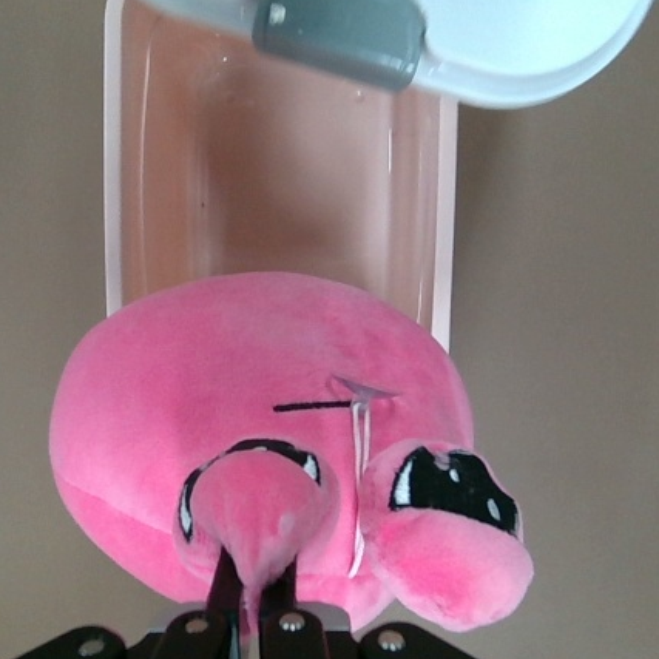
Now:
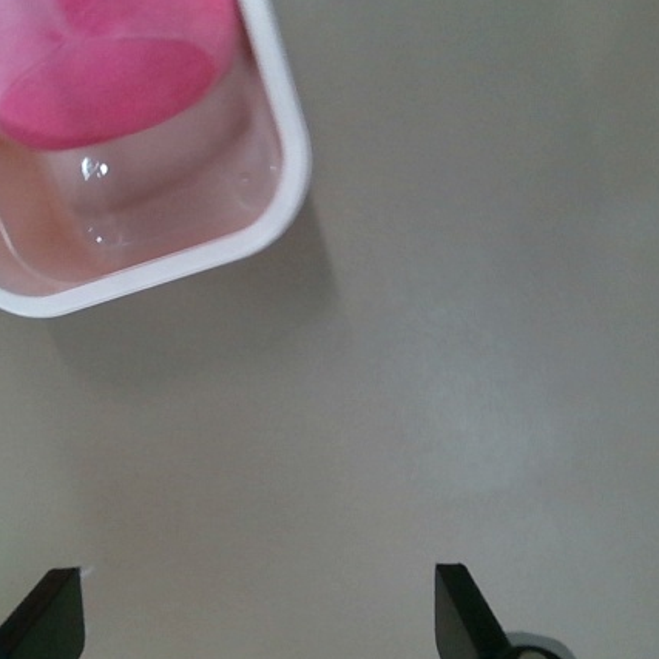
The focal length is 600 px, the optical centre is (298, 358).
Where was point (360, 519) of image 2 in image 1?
hidden
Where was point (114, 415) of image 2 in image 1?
hidden
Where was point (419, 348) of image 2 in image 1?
hidden
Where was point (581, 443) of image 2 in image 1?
[567, 641]
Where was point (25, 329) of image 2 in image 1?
hidden
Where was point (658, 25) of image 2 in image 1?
out of view
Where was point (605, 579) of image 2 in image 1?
out of view
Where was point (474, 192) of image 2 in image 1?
[544, 406]
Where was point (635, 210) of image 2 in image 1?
out of view
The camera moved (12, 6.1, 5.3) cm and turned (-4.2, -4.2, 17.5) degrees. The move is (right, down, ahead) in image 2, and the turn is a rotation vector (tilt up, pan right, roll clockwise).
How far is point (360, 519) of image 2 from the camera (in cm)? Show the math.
Same point in image 1: hidden, so can't triangulate
Depth by eye ≈ 53.3 cm
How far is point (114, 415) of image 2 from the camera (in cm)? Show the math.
Same point in image 1: hidden, so can't triangulate
Depth by eye ≈ 53.6 cm
